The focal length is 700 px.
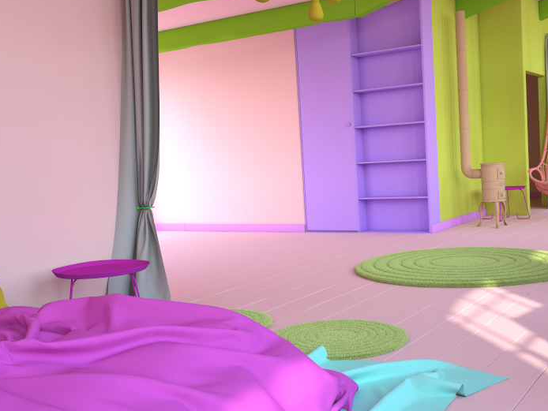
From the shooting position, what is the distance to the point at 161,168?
1119 cm

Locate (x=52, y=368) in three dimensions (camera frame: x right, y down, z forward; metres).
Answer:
(-0.77, 0.57, 2.42)

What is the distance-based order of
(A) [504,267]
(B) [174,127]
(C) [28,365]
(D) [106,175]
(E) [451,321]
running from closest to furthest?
1. (C) [28,365]
2. (E) [451,321]
3. (D) [106,175]
4. (A) [504,267]
5. (B) [174,127]

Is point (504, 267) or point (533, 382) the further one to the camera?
point (504, 267)

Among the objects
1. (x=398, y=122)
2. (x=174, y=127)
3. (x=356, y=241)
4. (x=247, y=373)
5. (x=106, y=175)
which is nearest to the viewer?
(x=247, y=373)

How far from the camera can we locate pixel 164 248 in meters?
8.85

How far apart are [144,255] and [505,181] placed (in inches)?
272

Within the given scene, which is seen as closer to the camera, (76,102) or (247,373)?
(247,373)

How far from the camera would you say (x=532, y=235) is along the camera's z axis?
802 centimetres

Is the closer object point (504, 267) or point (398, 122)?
point (504, 267)

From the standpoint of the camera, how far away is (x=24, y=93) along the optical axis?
446 centimetres

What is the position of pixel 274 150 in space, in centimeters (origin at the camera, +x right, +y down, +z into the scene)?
(1, -78, 995)

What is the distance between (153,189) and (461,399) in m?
2.94

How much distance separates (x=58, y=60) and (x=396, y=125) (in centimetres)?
524

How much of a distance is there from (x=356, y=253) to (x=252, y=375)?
16.0 feet

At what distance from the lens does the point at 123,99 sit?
16.8ft

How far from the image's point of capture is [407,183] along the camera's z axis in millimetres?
9121

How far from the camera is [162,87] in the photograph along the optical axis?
11.0 metres

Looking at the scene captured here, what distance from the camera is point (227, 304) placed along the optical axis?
5.17 meters

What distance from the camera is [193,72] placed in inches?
419

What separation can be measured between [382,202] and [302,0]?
2813 millimetres

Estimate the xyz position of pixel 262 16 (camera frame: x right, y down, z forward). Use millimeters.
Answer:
(-145, -2395, 8909)

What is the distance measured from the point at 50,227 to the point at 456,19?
6428 mm
